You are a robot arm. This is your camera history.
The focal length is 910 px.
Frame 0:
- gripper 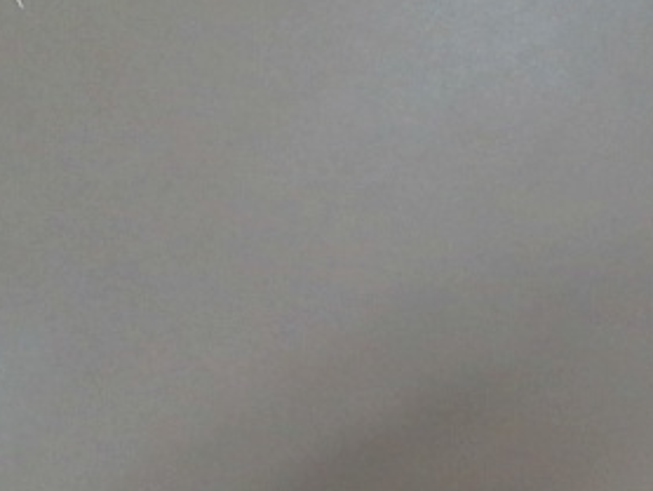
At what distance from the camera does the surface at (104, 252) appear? Depth: 61.2 centimetres.
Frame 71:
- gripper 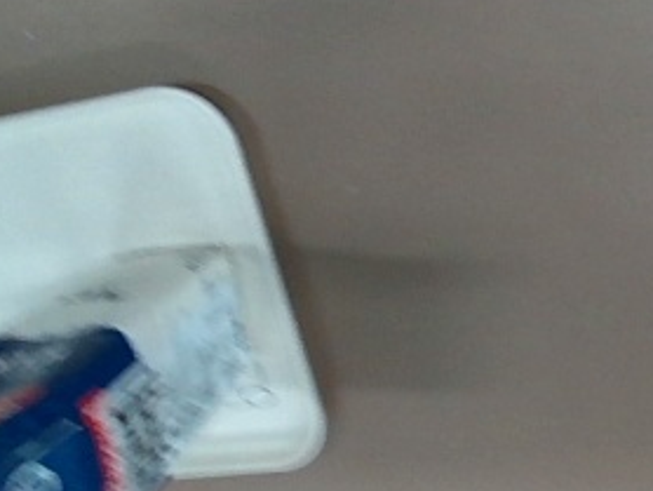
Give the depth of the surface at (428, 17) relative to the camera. I'd say 40.9 centimetres.
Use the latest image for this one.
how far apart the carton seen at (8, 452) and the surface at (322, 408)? Best guess: 21.7 centimetres.
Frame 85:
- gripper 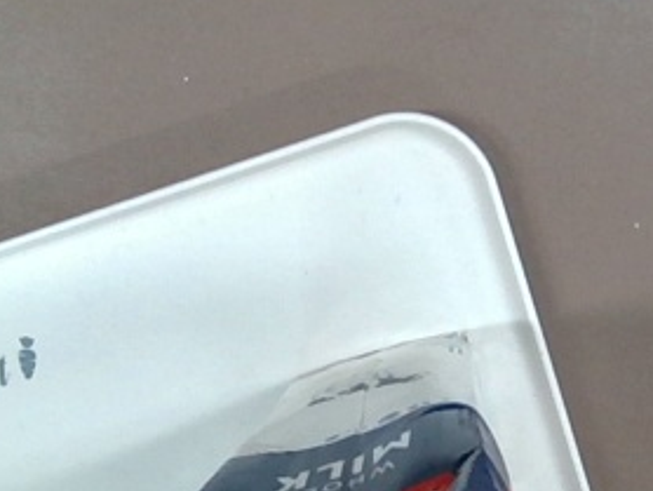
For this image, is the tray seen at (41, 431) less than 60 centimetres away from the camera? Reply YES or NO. YES
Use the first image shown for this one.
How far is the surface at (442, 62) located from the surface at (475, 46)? 2.3 centimetres
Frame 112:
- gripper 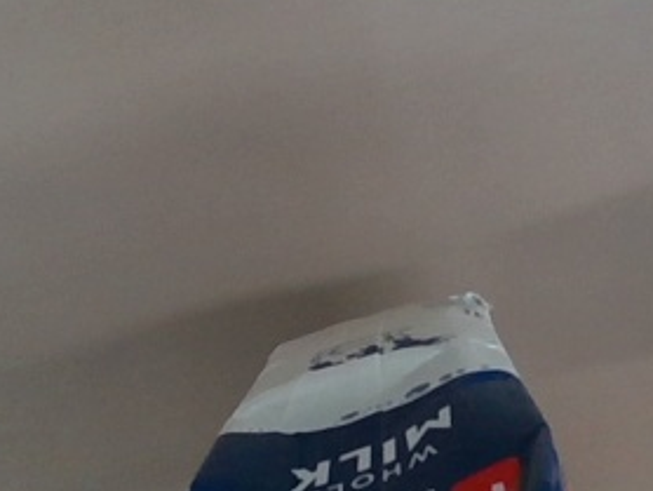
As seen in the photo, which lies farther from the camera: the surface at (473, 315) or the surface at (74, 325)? The surface at (74, 325), it's more distant.
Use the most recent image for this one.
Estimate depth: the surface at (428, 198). Roughly 41.5 centimetres from the viewpoint.
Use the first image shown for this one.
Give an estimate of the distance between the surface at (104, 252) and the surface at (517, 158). About 27.3 centimetres, straight-line.
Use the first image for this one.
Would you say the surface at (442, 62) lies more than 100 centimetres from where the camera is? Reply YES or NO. NO
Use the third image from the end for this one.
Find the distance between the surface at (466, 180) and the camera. Roughly 43.2 centimetres.
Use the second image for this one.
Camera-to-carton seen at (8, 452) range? Roughly 32.0 centimetres.
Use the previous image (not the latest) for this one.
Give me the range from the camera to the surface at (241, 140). The surface at (241, 140) sits about 34.4 centimetres away.
